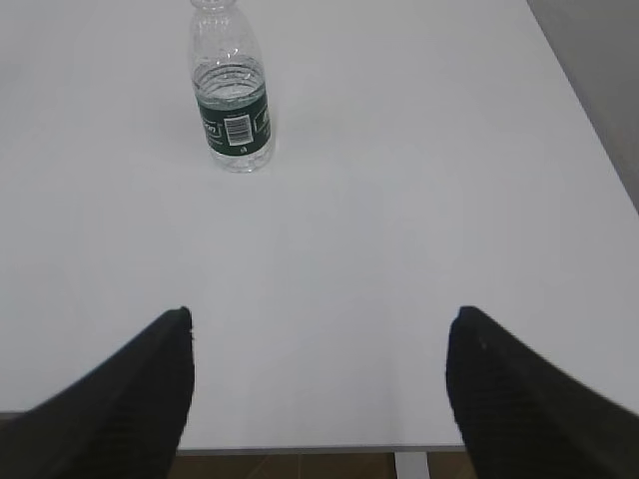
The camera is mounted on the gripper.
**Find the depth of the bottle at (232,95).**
38.3 cm.

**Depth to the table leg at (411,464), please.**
30.5 cm.

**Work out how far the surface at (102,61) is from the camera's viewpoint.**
54.2 cm.

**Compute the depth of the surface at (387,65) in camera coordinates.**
55.2 cm.

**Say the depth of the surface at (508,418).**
8.7 cm.

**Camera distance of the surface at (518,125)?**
49.5 cm.

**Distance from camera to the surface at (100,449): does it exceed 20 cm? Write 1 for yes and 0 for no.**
0

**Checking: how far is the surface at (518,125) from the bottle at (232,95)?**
29.0 cm.

